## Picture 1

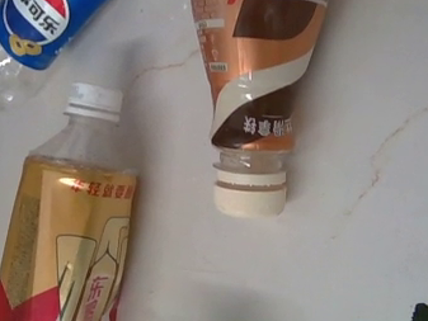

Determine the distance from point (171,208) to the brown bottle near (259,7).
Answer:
~12.9 cm
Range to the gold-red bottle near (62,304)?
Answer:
It's roughly 24.8 cm from the lens.
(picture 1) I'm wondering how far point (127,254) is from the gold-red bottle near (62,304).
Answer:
Roughly 5.9 cm in a straight line.
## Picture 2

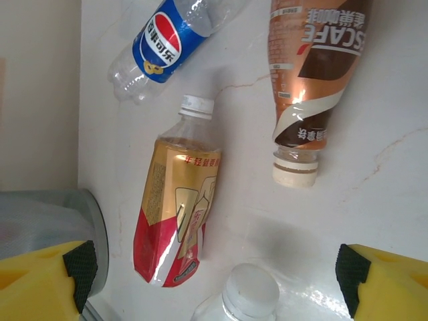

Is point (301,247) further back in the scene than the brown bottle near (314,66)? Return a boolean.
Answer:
True
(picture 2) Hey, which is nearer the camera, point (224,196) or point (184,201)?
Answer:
The closer one is point (184,201).
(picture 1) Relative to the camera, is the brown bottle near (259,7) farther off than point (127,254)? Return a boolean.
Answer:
False
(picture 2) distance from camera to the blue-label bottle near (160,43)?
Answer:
About 25.3 cm from the camera.
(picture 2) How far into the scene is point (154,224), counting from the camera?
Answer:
About 24.2 cm from the camera.
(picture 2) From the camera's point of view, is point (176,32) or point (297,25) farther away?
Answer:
It would be point (176,32).
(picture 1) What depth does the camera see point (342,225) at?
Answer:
21.8 cm.
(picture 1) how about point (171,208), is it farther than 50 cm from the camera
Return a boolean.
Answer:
False
